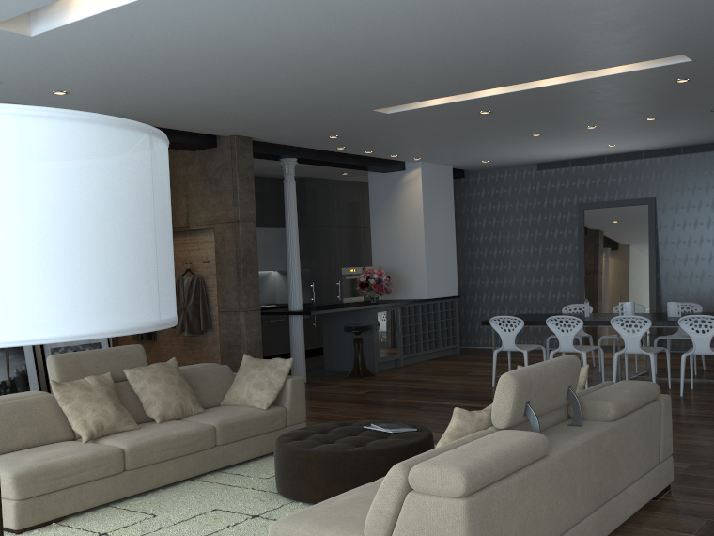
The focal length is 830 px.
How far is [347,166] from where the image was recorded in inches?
469

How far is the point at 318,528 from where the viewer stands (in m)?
3.45

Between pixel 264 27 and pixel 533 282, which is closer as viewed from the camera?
pixel 264 27

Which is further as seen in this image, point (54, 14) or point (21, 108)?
point (54, 14)

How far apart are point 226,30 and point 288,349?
847 cm

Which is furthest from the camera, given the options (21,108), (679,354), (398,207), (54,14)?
(398,207)

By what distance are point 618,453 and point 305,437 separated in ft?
6.90

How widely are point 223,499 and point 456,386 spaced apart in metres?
4.86

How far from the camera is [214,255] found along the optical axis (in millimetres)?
9798

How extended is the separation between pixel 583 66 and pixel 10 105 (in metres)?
6.07

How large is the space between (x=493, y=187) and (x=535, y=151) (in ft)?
6.35

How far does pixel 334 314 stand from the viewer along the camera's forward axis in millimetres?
11836

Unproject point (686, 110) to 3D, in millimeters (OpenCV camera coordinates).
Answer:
(3584, -1713, 8972)

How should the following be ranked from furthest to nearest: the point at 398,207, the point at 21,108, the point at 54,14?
the point at 398,207 > the point at 54,14 > the point at 21,108

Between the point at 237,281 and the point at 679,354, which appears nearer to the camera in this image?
the point at 237,281

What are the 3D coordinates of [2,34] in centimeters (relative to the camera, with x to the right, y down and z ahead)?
(-219, -144, 527)

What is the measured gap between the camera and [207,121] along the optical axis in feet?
28.0

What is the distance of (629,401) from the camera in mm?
4448

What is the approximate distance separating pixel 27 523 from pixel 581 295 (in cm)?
962

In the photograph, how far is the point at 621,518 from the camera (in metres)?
4.27

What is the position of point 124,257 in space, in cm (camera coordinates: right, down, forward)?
(-39, -2, 143)

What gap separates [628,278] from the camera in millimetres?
12335

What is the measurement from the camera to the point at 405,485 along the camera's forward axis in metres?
3.18
